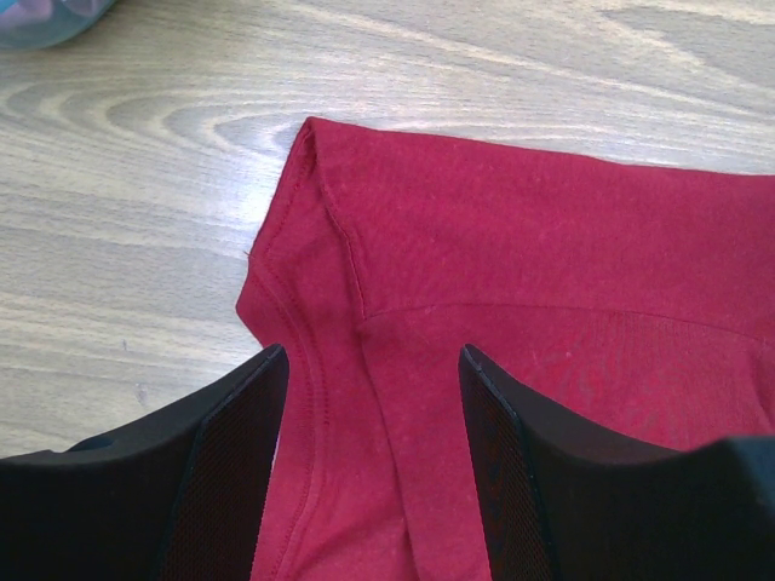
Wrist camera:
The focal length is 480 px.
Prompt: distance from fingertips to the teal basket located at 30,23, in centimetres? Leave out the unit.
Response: 17.9

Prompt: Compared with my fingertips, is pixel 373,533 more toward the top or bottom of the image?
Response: bottom

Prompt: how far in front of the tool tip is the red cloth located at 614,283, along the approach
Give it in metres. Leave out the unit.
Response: 0.064

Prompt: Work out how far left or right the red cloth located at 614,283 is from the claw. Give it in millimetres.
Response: right by 111

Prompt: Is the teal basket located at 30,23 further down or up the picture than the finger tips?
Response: up

